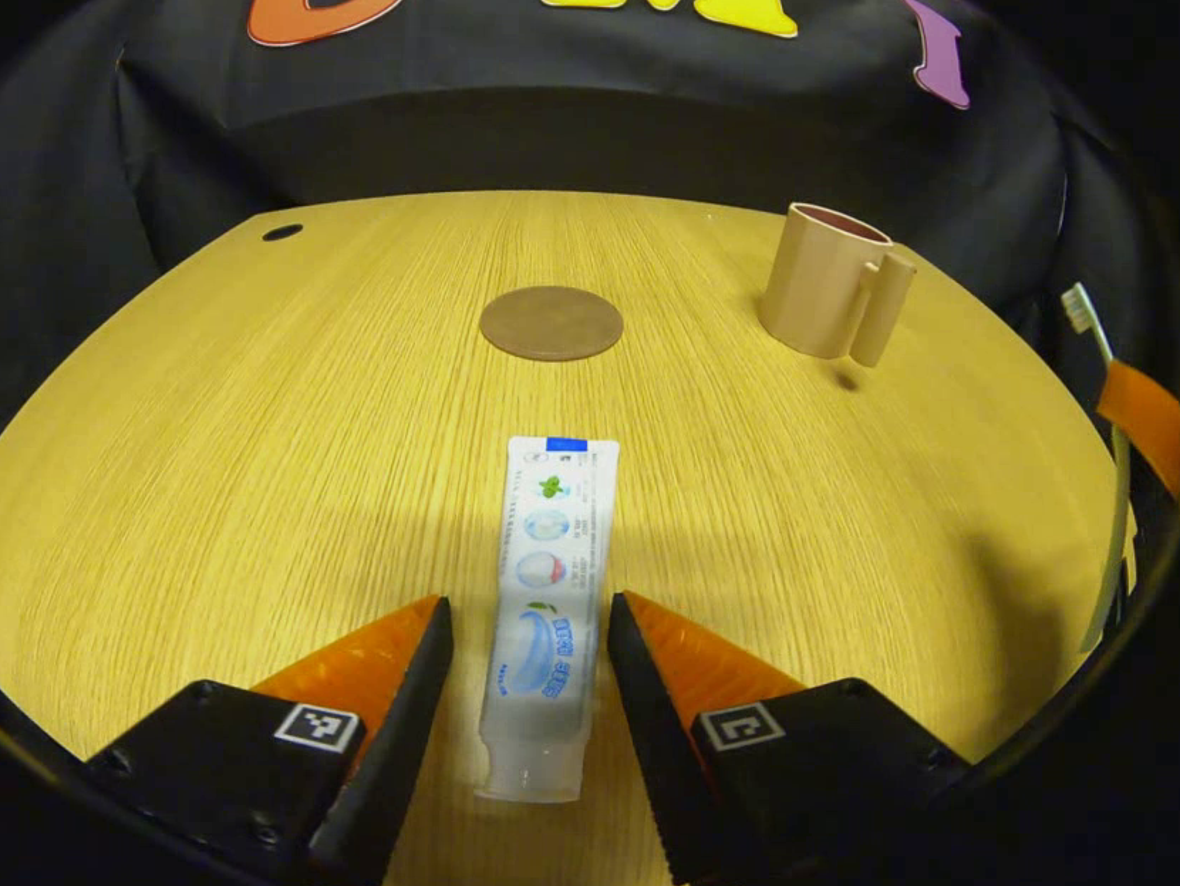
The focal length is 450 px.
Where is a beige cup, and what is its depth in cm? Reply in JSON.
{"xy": [822, 300], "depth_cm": 25.2}
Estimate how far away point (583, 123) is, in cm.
45.7
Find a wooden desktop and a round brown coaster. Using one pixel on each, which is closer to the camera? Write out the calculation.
Wooden desktop: pixel (228, 470), depth: about 20.9 cm
Round brown coaster: pixel (552, 323), depth: about 30.4 cm
Depths: 20.9 < 30.4
Closer: wooden desktop
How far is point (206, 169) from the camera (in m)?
0.432
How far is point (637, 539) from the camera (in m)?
0.186
